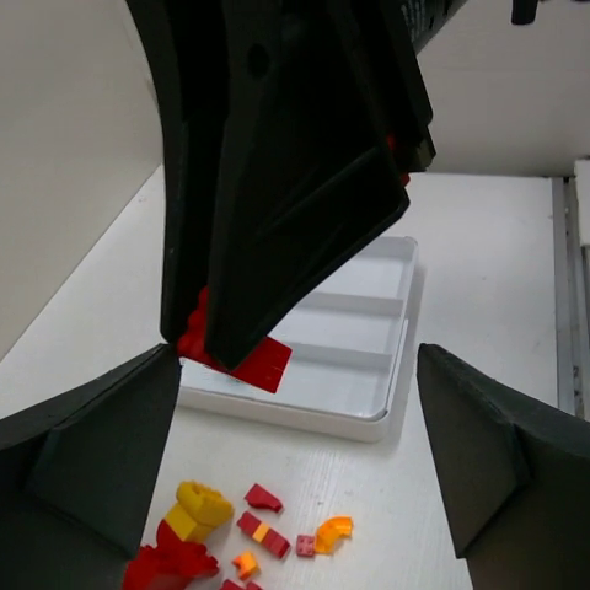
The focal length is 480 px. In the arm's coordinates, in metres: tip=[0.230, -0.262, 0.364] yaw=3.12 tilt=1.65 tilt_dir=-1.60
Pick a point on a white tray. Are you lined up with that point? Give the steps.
White tray: pixel (347, 331)
Spot straight below the gripper: (296, 359)
Gap right in the image ≈ -0.004 m
Gap up in the image ≈ 0.287 m
Image right, in the arm's axes = (cos(yaw), sin(yaw)) = (cos(3.12), sin(3.12)) = (-1.000, 0.022)
Image up, in the arm's axes = (-sin(yaw), cos(yaw)) = (-0.022, -1.000)
Move = gap right × image right + gap up × image up = -0.004 × (-1.000, 0.022) + 0.287 × (-0.022, -1.000) = (-0.002, -0.287) m
New position = tip + move = (0.230, -0.262) + (-0.002, -0.287) = (0.228, -0.549) m
Distance to move = √((-0.002)² + (-0.287)²) = 0.287 m
Lined up (within 0.02 m)? 0.287 ≥ 0.02, so no
